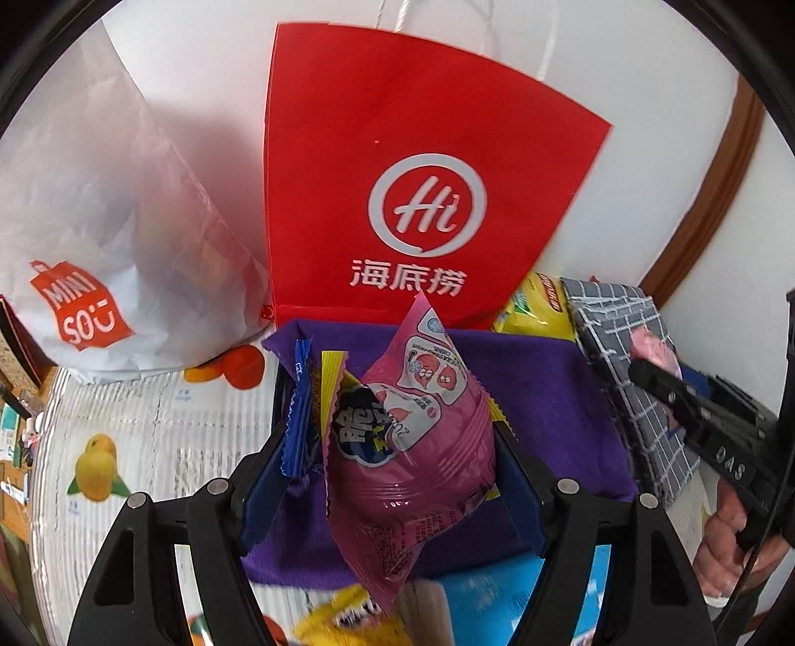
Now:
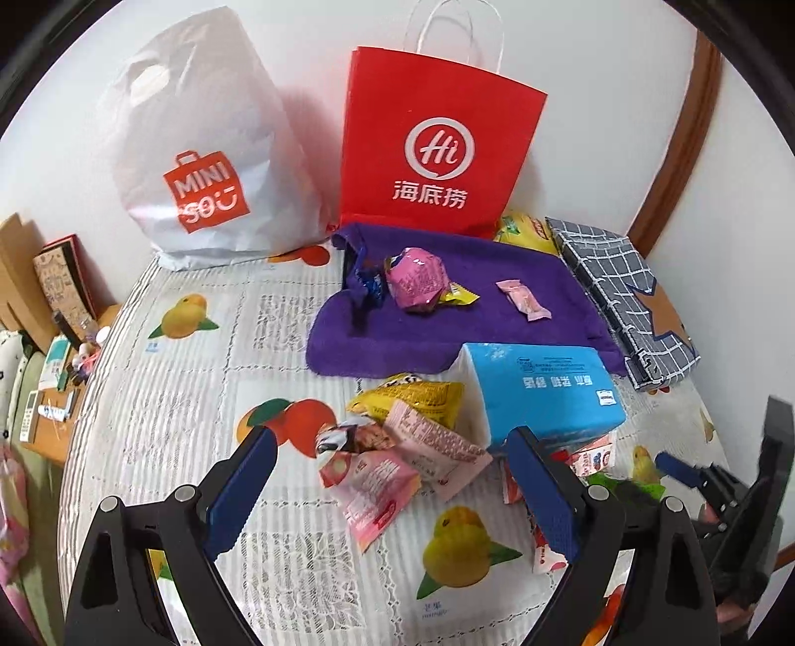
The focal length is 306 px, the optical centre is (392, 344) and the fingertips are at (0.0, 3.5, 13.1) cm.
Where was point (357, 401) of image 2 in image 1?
[305, 635]
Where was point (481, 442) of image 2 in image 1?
out of view
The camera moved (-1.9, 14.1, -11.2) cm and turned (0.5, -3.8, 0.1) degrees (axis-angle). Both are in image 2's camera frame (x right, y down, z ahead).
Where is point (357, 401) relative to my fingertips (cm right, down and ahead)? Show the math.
Match in image 1: (305, 635)
Lens distortion: too large to triangulate
Estimated depth: about 23.4 cm
Right of the camera = (x - centre x) * depth / focal length = (357 - 392) * 23.4 / 306 = -2.7 cm
Down from the camera = (y - centre y) * depth / focal length = (401 - 344) * 23.4 / 306 = 4.4 cm
Offset = (right, down, depth) - fingertips = (-2.7, 4.4, 23.4) - (0.0, 3.5, 13.1) = (-2.7, 0.9, 10.3) cm
Between the fingers? no
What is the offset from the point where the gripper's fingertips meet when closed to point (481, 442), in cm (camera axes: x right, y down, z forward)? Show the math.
Match in image 1: out of view, so can't triangulate
Estimated depth: about 19.9 cm
Right of the camera: about 6.2 cm
Down from the camera: about 6.7 cm
Offset = (right, down, depth) - fingertips = (6.2, 6.7, 19.9) - (0.0, 3.5, 13.1) = (6.2, 3.2, 6.8) cm
Between the fingers? no
